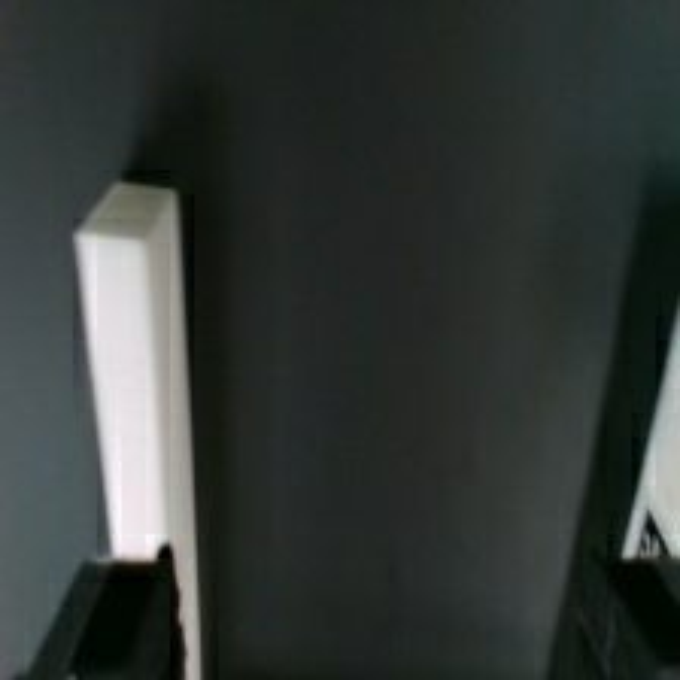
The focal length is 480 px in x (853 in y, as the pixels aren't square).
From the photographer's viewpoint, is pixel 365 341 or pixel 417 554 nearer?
pixel 365 341

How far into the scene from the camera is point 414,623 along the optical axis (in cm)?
22.4

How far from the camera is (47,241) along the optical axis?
0.180 metres

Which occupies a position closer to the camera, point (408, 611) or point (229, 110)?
point (229, 110)

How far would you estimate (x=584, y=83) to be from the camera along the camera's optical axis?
163 mm

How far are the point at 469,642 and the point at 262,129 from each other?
0.528 feet

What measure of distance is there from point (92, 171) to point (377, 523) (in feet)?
0.450

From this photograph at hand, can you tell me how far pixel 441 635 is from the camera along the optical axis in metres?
0.226

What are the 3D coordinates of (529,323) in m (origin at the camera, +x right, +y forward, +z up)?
(0.071, 0.185, 0.002)

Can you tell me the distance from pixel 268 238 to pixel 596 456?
14.3 centimetres

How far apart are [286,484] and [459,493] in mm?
74

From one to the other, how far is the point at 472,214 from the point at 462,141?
1.6 centimetres

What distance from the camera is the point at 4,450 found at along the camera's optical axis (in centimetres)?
20.4

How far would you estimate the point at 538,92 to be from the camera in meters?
0.164

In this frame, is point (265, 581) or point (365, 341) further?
point (265, 581)

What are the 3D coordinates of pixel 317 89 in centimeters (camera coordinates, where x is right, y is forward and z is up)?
(-1.0, 16.5, 4.7)

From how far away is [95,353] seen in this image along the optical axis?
0.157m

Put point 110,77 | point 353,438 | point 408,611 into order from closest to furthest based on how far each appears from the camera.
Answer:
1. point 110,77
2. point 353,438
3. point 408,611

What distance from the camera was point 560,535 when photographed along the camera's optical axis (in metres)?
0.210

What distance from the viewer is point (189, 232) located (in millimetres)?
178

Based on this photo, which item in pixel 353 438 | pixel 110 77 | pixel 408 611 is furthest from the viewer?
pixel 408 611

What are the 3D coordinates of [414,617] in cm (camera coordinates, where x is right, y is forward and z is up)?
(3.2, 22.3, -7.4)
